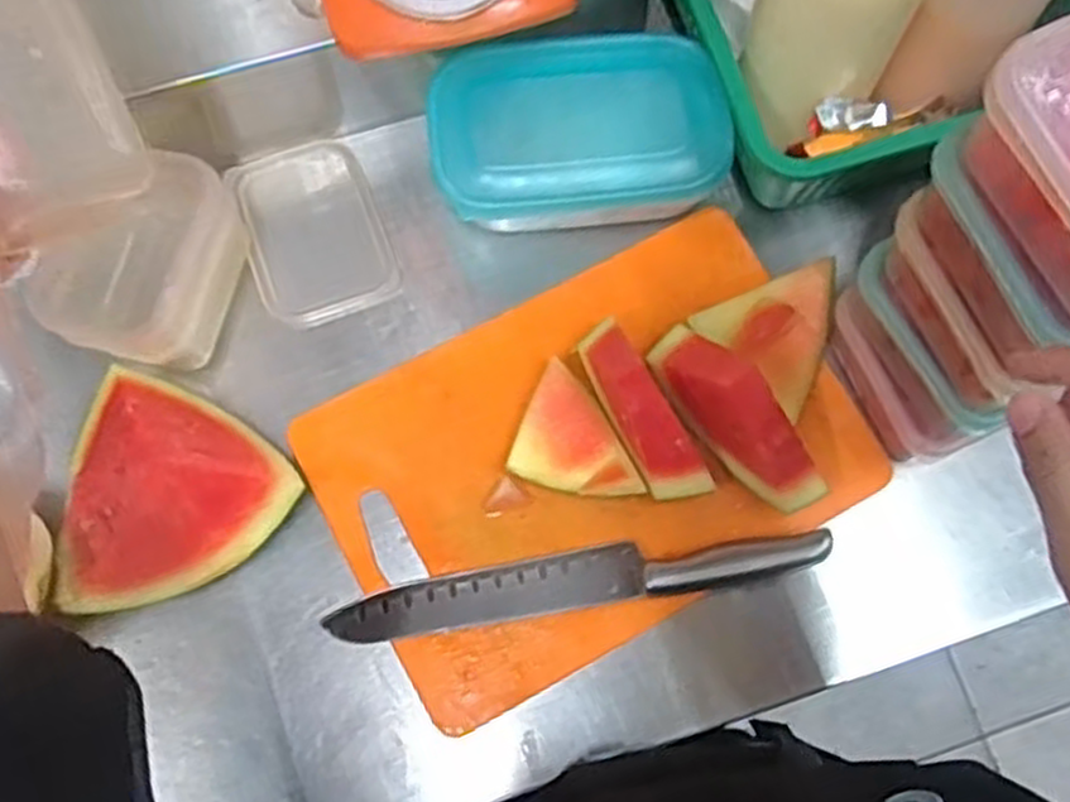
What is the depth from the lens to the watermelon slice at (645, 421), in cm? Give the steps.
Edge pixels: (596, 328), (690, 498)
True size across the view ≈ 10.5 cm
Size in pixels = √((690 − 596)² + (498 − 328)²) = 194 px
Focal length ≈ 930 px
Distance = focal length × true size / size in pixels = 930 × 10.5 / 194 = 50.3 cm
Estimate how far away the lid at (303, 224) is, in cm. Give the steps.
Edge pixels: (281, 151), (339, 318)
True size across the view ≈ 10.7 cm
Size in pixels = √((339 − 281)² + (318 − 151)²) = 177 px
Distance = focal length × true size / size in pixels = 930 × 10.7 / 177 = 56.2 cm
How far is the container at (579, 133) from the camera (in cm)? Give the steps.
Edge pixels: (428, 145), (732, 120)
True size across the view ≈ 18.3 cm
Size in pixels = √((732 − 428)² + (145 − 120)²) = 305 px
Distance = focal length × true size / size in pixels = 930 × 18.3 / 305 = 55.8 cm
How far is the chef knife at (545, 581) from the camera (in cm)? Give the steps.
Edge pixels: (322, 621), (831, 541)
True size across the view ≈ 28.4 cm
Size in pixels = √((831 − 322)² + (621 − 541)²) = 515 px
Distance = focal length × true size / size in pixels = 930 × 28.4 / 515 = 51.3 cm
